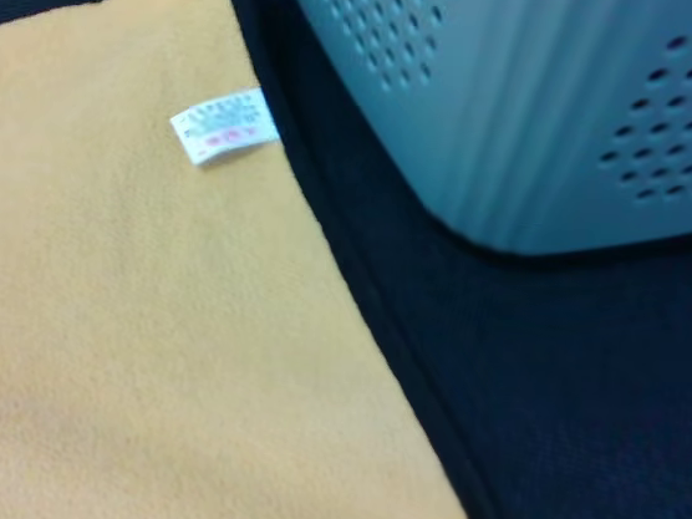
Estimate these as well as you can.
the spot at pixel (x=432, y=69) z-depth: 22.5 cm
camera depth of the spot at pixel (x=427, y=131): 24.2 cm
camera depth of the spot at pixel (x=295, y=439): 21.6 cm
